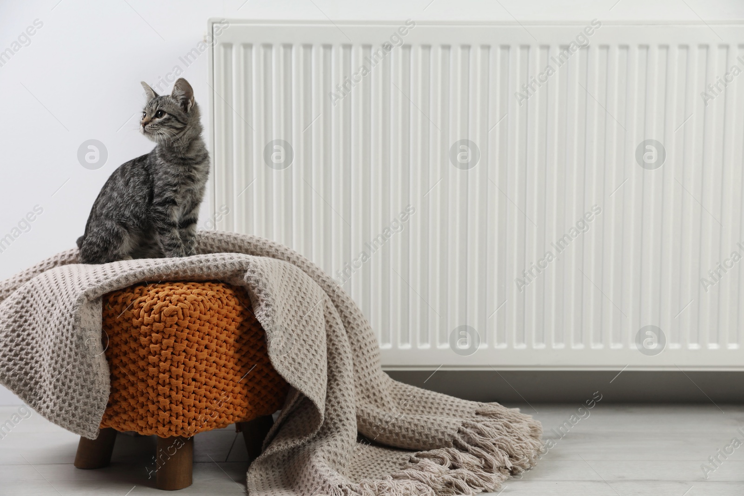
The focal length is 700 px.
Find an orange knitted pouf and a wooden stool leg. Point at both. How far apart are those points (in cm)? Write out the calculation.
Orange knitted pouf: at (185, 359), depth ≈ 112.8 cm
Wooden stool leg: at (174, 462), depth ≈ 119.4 cm
Difference across the image ≈ 18.9 cm
Depth difference = 119.4 - 112.8 = 6.6 cm
Straight-line distance = √(difference across the image² + depth difference²) = √(18.9² + 6.6²) = 20.0 cm
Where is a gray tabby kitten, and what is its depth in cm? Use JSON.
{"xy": [153, 188], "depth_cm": 127.7}
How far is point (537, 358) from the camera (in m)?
1.61
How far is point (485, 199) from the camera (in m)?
1.59
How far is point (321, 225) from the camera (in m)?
1.59
